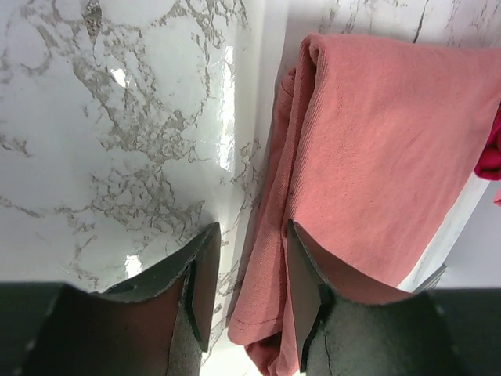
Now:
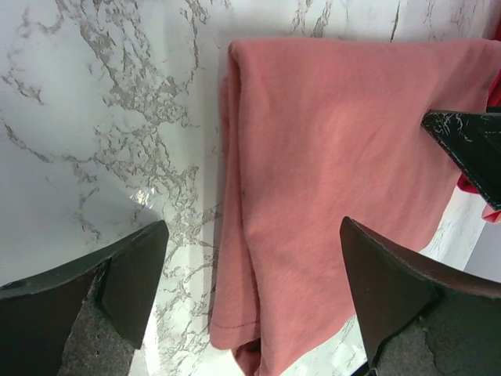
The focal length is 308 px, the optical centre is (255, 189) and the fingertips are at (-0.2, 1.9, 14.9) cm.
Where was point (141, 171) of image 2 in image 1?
[143, 212]
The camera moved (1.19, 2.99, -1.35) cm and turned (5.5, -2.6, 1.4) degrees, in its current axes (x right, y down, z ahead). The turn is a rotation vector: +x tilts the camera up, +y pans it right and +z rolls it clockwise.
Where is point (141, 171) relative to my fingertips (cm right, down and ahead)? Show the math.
Match in image 1: (143, 212)
Lens distortion: small
Without the rotation = (143, 212) rotated by (-5.5, 2.6, -1.4) degrees = (158, 244)
Parallax in y = 244 − 171 = 73 px
Pixels from centre = 244 − 189 = 55 px
Depth = (focal length × move down − pixels from centre × move ahead) / parallax = (308 × 2.99 − 55 × (-1.35)) / 73 = (920.92 − (-74.25)) / 73 = 995.17 / 73 = 13.6 cm
Right of the camera = (x − centre x) × depth / focal length = (141 − 255) × 13.6 / 308 = -5.0 cm
Down from the camera = (y − centre y) × depth / focal length = (171 − 189) × 13.6 / 308 = -0.8 cm
From the fingertips = (right, down, depth) − fingertips = (-5.0, -0.8, 13.6) − (-0.2, 1.9, 14.9) = (-4.8, -2.7, -1.3) cm
Between the fingers? no
